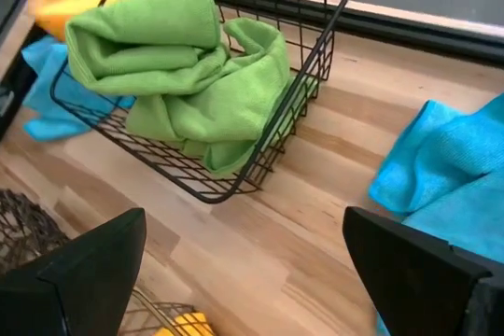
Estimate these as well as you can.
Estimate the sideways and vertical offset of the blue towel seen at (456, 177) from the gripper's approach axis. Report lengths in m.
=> It's 0.200 m right and 0.046 m down.
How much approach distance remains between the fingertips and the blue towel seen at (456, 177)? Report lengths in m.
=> The blue towel seen at (456, 177): 0.153 m.
